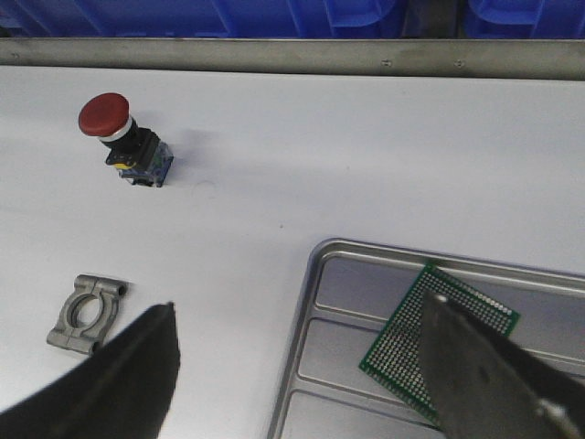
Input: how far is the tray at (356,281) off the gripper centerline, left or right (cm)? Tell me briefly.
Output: Just about 4.0 cm to the right.
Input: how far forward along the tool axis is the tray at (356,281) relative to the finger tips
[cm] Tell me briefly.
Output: Looks like 16.1 cm.
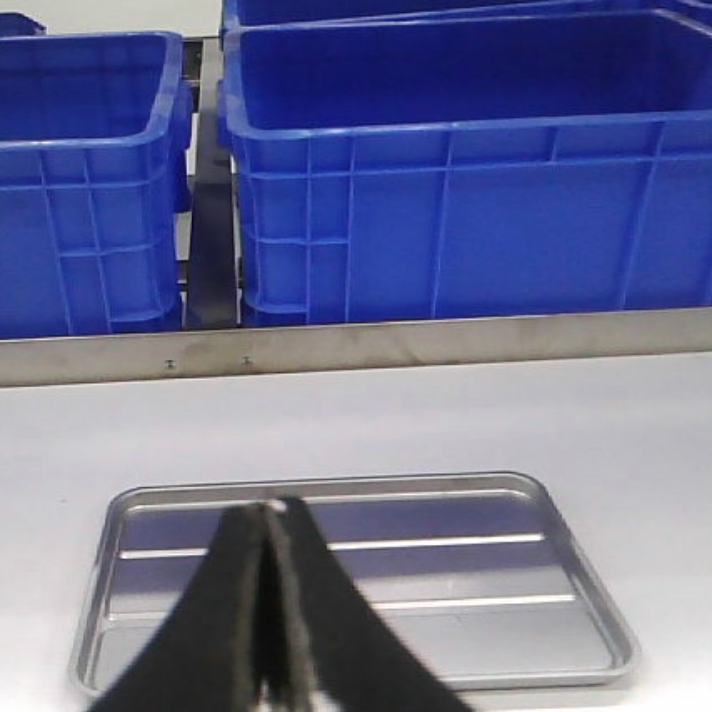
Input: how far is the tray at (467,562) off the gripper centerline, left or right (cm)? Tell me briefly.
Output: Just about 10.1 cm to the right.
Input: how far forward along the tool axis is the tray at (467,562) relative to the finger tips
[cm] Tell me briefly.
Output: Looks like 24.1 cm.
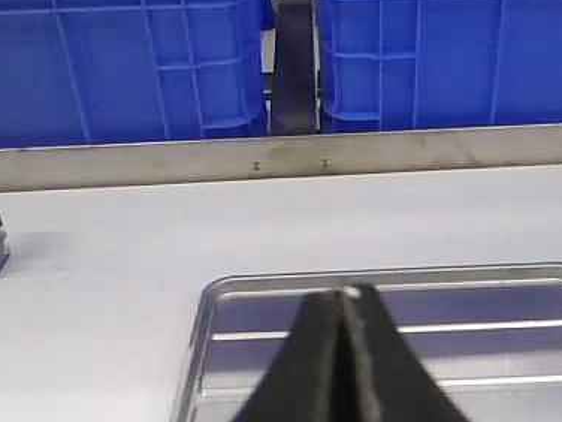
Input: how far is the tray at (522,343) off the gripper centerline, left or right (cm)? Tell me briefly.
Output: Just about 10.2 cm to the right.
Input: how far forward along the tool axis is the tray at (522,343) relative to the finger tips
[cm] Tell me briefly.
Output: Looks like 24.2 cm.
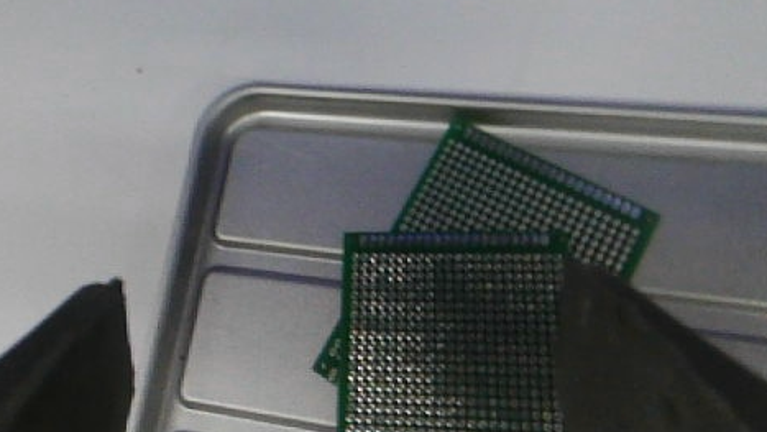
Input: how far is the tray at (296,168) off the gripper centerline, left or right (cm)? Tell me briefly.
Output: Just about 1.3 cm to the left.
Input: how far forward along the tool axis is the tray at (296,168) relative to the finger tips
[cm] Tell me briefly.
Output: Looks like 11.9 cm.
